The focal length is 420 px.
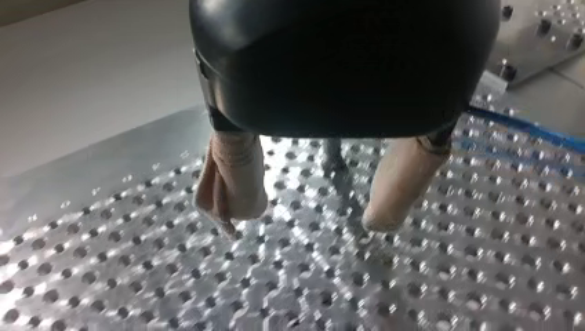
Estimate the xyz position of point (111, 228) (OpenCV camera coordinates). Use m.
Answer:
(-0.109, 0.029, 0.247)

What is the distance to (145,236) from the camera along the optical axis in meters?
0.241

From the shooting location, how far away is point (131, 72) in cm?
154.7

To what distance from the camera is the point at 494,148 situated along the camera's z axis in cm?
27.6

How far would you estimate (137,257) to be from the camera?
232 mm

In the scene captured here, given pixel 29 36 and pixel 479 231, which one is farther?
pixel 29 36

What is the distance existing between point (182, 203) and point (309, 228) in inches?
3.17

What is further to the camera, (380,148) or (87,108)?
(87,108)

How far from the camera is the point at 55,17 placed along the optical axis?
188.9 centimetres

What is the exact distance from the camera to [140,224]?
24.7cm

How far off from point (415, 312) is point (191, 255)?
0.397 feet

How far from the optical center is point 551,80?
1.056ft

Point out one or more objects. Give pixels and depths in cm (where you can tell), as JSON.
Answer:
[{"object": "blue cable", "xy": [524, 127]}, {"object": "dark post", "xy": [334, 152], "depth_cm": 26.3}]

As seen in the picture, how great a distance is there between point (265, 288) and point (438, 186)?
12.2 cm

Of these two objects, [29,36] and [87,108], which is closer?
[87,108]

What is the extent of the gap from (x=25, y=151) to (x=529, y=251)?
141.4 centimetres

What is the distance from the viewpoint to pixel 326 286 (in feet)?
0.703

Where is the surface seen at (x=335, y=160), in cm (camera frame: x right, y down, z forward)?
(2.5, -1.1, 26.8)
